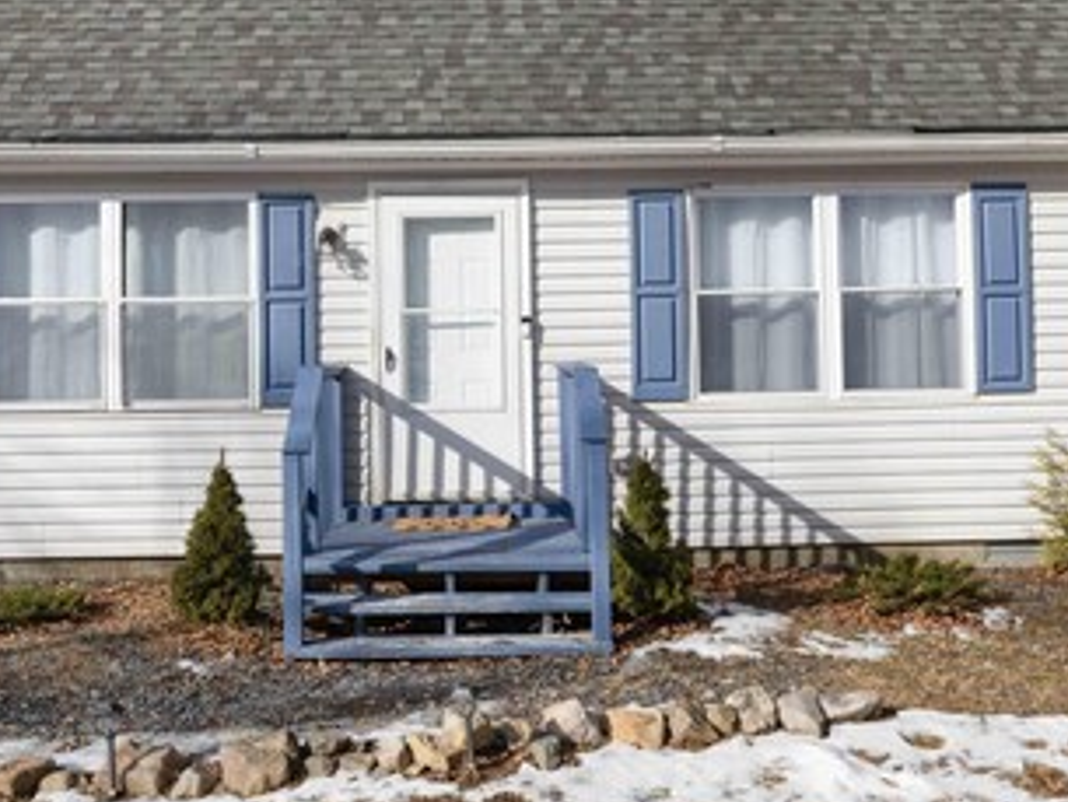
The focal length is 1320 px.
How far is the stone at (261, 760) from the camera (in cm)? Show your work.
Edges: (216, 764), (299, 764)
Real size ≈ 28.3 cm
Apparent size = 299 − 216 = 83 px
Depth = focal length × real size ÷ apparent size = 1320 × 28.3 ÷ 83 = 450.1 cm
